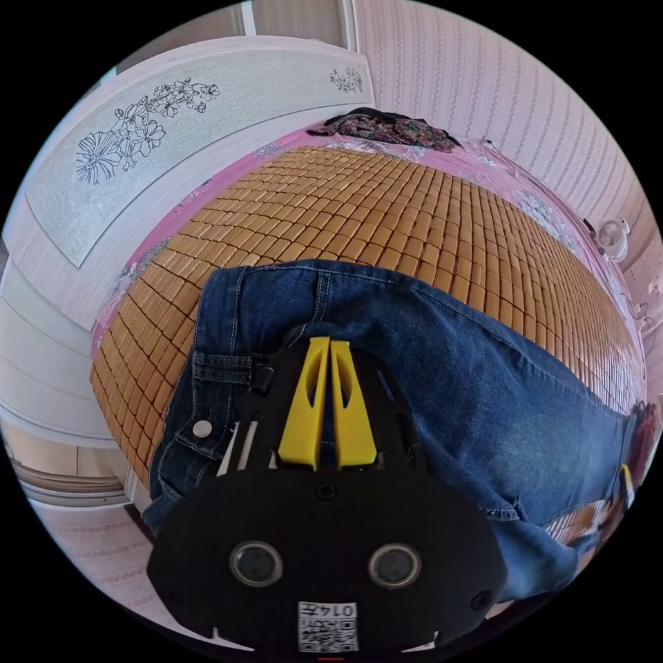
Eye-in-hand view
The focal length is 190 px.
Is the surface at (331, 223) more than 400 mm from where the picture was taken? Nope
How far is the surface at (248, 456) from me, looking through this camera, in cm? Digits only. 5.7
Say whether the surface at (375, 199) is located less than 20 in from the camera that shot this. Yep
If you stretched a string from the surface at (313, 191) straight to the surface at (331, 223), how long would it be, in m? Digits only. 0.113
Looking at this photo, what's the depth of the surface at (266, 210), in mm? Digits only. 271
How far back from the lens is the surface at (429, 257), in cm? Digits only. 21.3
